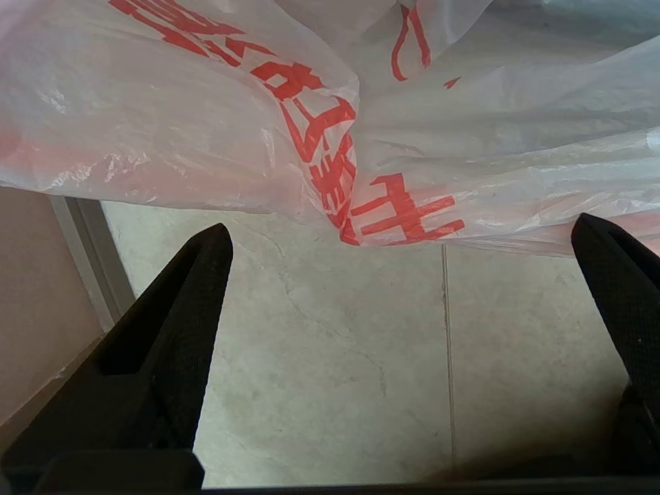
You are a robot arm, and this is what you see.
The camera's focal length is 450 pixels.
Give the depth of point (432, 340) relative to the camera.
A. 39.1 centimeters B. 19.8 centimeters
A. 39.1 centimeters
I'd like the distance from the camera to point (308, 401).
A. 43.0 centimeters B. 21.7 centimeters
A. 43.0 centimeters
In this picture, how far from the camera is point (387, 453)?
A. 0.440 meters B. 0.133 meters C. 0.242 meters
A. 0.440 meters
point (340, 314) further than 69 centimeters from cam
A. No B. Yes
A. No
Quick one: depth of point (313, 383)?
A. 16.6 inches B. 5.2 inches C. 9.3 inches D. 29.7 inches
A. 16.6 inches
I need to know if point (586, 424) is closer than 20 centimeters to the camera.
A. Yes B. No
B. No
